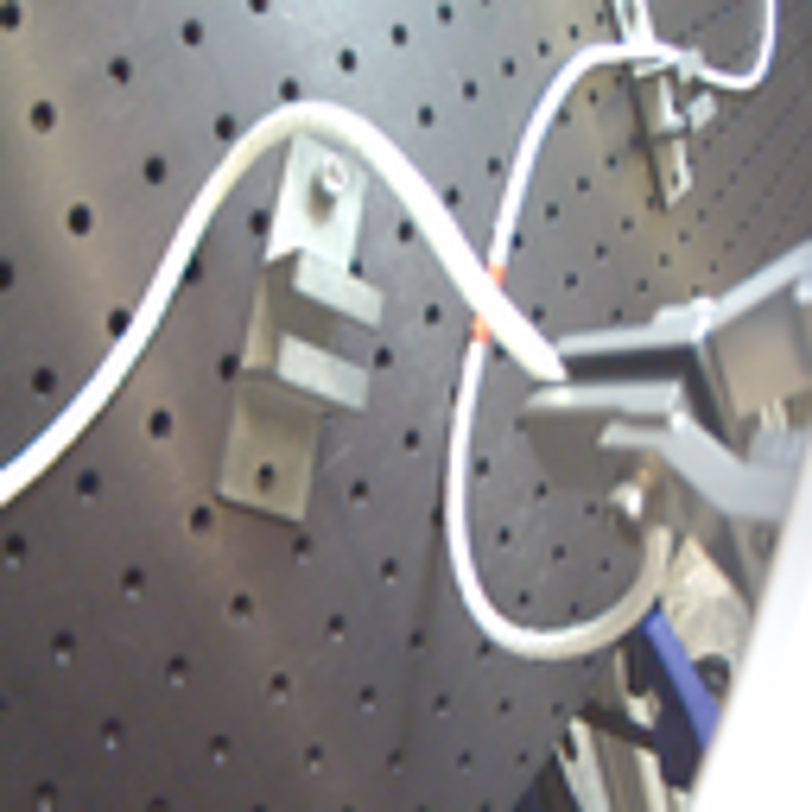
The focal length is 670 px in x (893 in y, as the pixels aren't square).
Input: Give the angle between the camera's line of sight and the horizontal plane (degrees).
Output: 54 deg.
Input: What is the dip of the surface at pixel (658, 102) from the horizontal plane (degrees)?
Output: 4 deg.
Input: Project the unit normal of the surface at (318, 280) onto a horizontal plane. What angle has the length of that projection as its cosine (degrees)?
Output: 87 deg.
